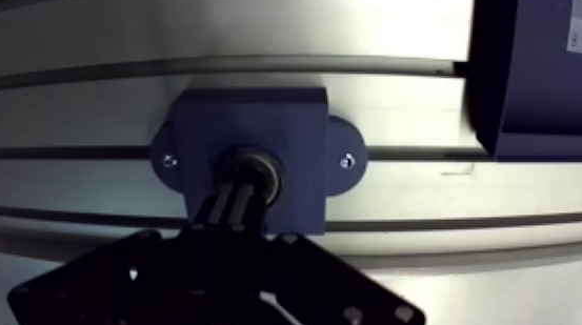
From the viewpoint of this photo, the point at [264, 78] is 20 cm away.
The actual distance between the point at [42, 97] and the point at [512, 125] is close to 28 cm.
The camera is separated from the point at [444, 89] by 20 cm.
